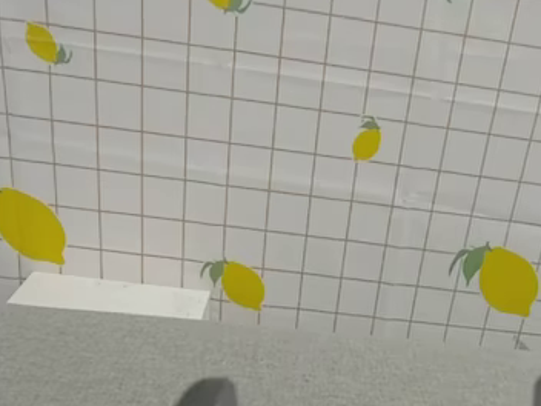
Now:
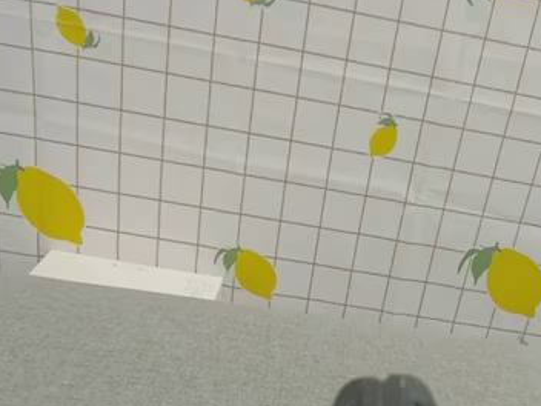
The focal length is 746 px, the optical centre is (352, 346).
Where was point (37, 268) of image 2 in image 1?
[18, 292]
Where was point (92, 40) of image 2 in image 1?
[64, 56]
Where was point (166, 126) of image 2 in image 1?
[144, 140]
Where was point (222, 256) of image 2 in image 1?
[208, 269]
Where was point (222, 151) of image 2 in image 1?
[202, 163]
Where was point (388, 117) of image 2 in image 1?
[370, 120]
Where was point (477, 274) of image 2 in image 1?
[468, 275]
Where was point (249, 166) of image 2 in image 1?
[231, 177]
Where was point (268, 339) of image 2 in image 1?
[254, 359]
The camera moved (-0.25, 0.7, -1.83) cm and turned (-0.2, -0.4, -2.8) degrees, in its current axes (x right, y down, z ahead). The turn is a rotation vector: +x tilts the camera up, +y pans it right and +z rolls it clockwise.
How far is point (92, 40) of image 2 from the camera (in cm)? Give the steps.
Same point in image 1: (64, 56)
Lens distortion: small
With the camera's turn undone = (64, 56) rotated by (0.2, 0.4, 2.8) degrees = (84, 40)
Disparity in x = 84 - 92 = -8 px, too small to triangulate
Estimated depth ~ 80.6 cm
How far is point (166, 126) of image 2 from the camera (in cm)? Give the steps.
Same point in image 1: (144, 140)
Lens distortion: small
With the camera's turn undone = (144, 140) rotated by (0.2, 0.4, 2.8) degrees = (160, 128)
Disparity in x = 160 - 166 = -6 px, too small to triangulate
Estimated depth ~ 85.2 cm
